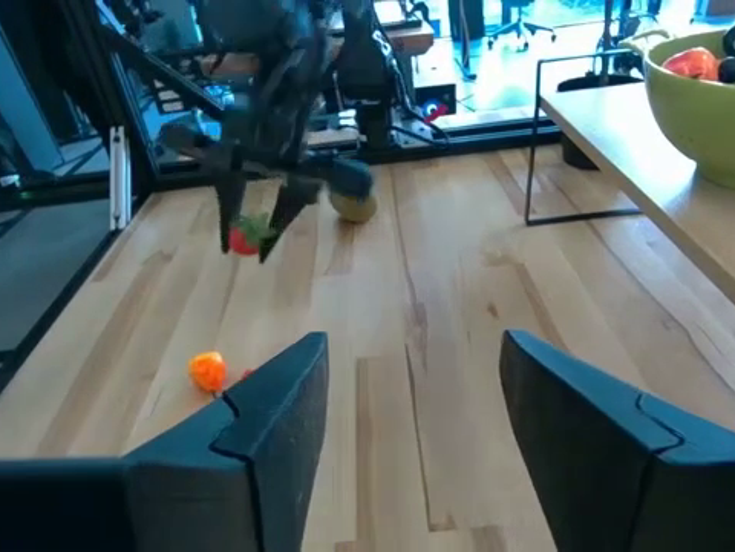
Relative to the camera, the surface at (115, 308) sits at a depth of 0.543 metres.
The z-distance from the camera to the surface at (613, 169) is 0.344 metres.
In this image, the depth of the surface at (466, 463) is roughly 0.337 metres.
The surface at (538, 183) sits 0.659 metres from the camera.
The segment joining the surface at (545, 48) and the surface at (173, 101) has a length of 3.693 metres.
